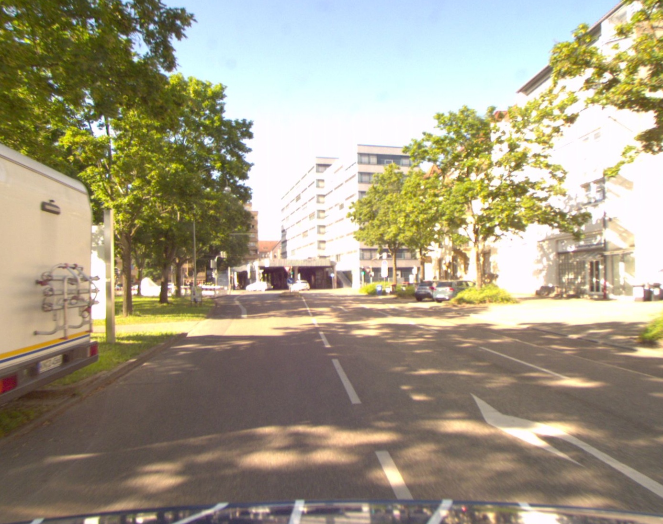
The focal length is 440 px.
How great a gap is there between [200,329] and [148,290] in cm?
3750

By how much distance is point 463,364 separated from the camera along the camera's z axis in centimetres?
859

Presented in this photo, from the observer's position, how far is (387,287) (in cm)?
4298

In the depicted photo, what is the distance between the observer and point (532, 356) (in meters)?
9.78

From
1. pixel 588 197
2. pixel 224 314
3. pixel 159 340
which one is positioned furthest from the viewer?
pixel 588 197

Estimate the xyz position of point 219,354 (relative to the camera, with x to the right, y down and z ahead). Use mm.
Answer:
(-2667, 2163, 9921)

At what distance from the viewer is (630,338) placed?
12.3 meters

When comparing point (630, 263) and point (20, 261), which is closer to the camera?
point (20, 261)

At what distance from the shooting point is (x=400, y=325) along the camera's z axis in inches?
616

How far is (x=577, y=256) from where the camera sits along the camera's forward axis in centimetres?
2843

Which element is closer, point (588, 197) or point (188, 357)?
point (188, 357)

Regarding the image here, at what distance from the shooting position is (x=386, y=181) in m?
48.1

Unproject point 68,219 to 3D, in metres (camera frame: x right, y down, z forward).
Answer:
(-3.19, -0.51, 5.07)

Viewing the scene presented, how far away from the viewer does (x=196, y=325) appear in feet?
53.0

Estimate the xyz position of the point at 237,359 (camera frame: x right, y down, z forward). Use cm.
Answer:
(-206, 211, 917)

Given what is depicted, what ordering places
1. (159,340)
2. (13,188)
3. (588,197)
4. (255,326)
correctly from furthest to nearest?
(588,197) → (255,326) → (159,340) → (13,188)

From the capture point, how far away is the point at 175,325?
1616 cm

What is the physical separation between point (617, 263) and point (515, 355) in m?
19.3

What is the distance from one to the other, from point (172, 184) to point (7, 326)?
13979 millimetres

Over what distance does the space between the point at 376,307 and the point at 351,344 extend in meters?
14.9

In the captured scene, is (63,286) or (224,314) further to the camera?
(224,314)

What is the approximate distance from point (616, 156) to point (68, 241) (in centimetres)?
2802

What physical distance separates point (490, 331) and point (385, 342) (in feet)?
15.4
